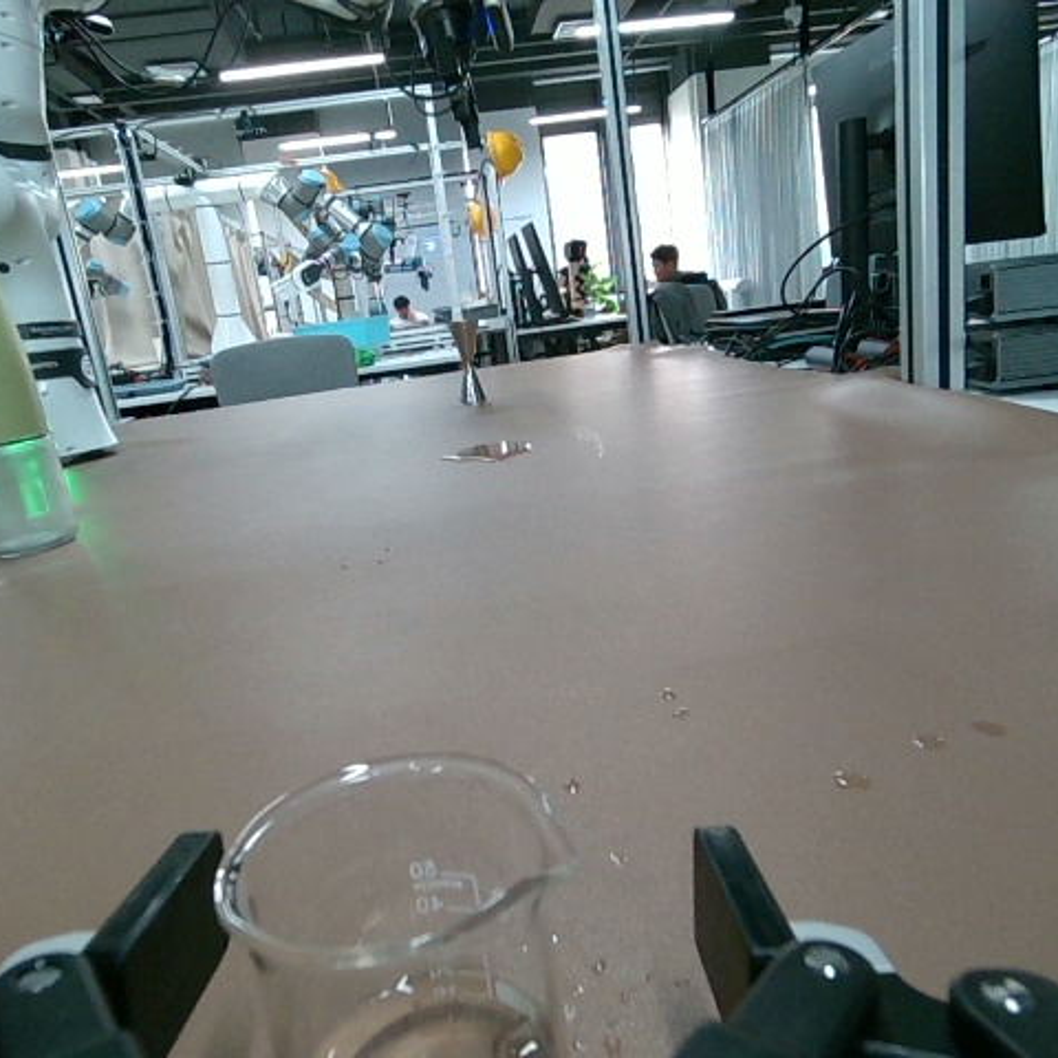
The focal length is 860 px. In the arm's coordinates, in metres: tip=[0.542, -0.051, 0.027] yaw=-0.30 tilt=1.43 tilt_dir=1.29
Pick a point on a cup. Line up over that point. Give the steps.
Cup: pixel (404, 926)
Spot straight below the gripper: (479, 947)
Error right in the picture ~ -0.015 m
Error up in the picture ~ 0.004 m
Picture right, in the arm's axes = (cos(yaw), sin(yaw)) = (cos(-0.30), sin(-0.30)) = (0.955, -0.296)
Picture up, in the arm's axes = (-sin(yaw), cos(yaw)) = (0.296, 0.955)
Move = error right * picture right + error up * picture up = -0.015 * (0.955, -0.296) + 0.004 * (0.296, 0.955) = (-0.013, 0.008) m
Target = tip + move = (0.542, -0.051) + (-0.013, 0.008) = (0.529, -0.043) m
Distance to move = sqrt((-0.013)**2 + 0.008**2) = 0.015 m
Lined up before the move (within 0.02 m)? 0.015 < 0.02, so yes
